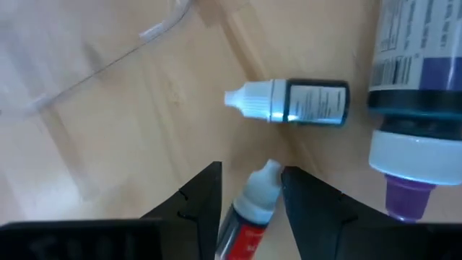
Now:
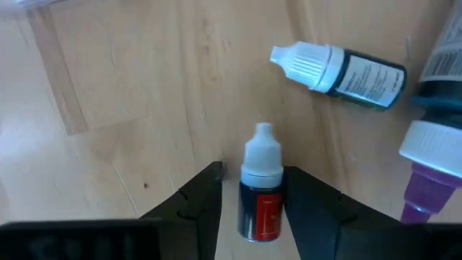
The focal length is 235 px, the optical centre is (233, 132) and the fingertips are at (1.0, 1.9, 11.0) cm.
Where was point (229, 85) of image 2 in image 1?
[200, 129]
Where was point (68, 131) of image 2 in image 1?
[83, 196]
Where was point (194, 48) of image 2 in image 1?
[166, 105]
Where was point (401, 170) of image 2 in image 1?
[378, 180]
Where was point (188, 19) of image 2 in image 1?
[156, 84]
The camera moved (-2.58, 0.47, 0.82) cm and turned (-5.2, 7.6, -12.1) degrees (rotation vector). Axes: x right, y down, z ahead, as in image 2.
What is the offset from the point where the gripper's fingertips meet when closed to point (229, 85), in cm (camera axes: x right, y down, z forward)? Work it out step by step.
Match in image 1: (200, 129)
Lens distortion: small
Corrected for the turn = (200, 129) rotated by (5.2, -7.6, 12.1) degrees = (171, 97)
Disparity in x = 171 - 229 = -58 px
Pixels from centre = 171 - 233 = -62 px
Depth = (focal length × move right - pixels from centre × move ahead) / disparity = (235 × (-2.58) - (-62) × 0.82) / (-58) = (-606.3 - (-50.84)) / (-58) = -555.46 / (-58) = 9.6 cm
Right of the camera = (x - centre x) × depth / focal length = (229 - 233) × 9.6 / 235 = -0.2 cm
Down from the camera = (y - centre y) × depth / focal length = (85 - 132) × 9.6 / 235 = -1.9 cm
Offset = (right, down, depth) - fingertips = (-0.2, -1.9, 9.6) - (1.0, 1.9, 11.0) = (-1.2, -3.8, -1.4) cm
Between the fingers? no
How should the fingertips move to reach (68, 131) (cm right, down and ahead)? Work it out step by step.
Match in image 1: (83, 196)
Lens distortion: small
Corrected for the turn = (83, 196) rotated by (5.2, -7.6, 12.1) degrees = (29, 140)
Disparity in x = 29 - 68 = -39 px
Pixels from centre = 29 - 233 = -204 px
Depth = (focal length × move right - pixels from centre × move ahead) / disparity = (235 × (-2.58) - (-204) × 0.82) / (-39) = (-606.3 - (-167.28)) / (-39) = -439.02 / (-39) = 11.3 cm
Right of the camera = (x - centre x) × depth / focal length = (68 - 233) × 11.3 / 235 = -7.9 cm
Down from the camera = (y - centre y) × depth / focal length = (131 - 132) × 11.3 / 235 = 0.0 cm
Offset = (right, down, depth) - fingertips = (-7.9, 0.0, 11.3) - (1.0, 1.9, 11.0) = (-8.9, -1.9, 0.3) cm
Between the fingers? no
